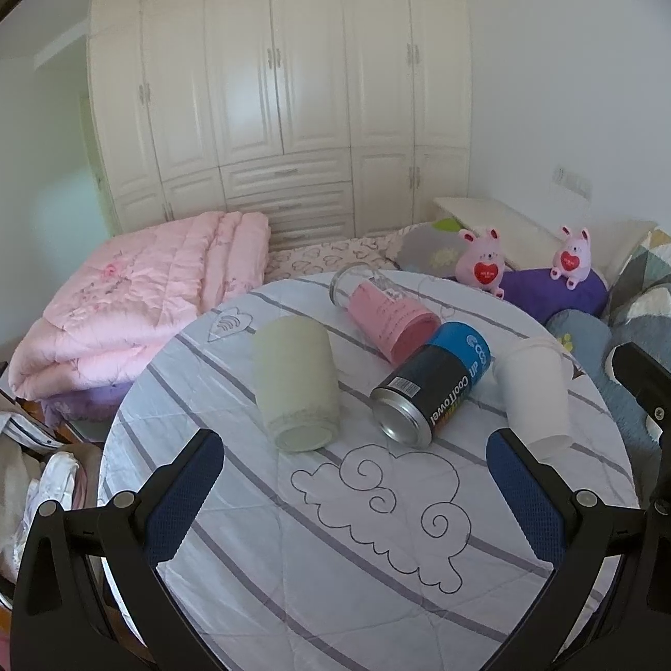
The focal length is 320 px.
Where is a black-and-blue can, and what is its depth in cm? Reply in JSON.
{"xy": [424, 392], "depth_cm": 23.3}
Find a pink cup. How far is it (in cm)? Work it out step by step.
Pixel: (398, 324)
Opposite edges: (360, 328), (401, 289)
Span in the image = √((401 − 360)² + (328 − 289)²) = 57 px
Actual span ≈ 5.8 cm
Depth = focal length × actual span / span in the image = 320 × 5.8 / 57 = 32.6 cm
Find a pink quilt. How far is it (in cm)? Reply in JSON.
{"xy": [152, 280], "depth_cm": 86.5}
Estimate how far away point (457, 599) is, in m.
0.155
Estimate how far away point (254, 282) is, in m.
0.991
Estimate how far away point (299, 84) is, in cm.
132.8
